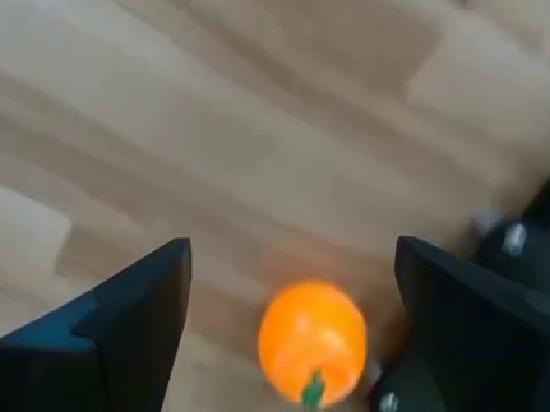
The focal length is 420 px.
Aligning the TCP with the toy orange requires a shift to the right.
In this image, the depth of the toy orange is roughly 178mm.
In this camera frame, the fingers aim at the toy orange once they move down.
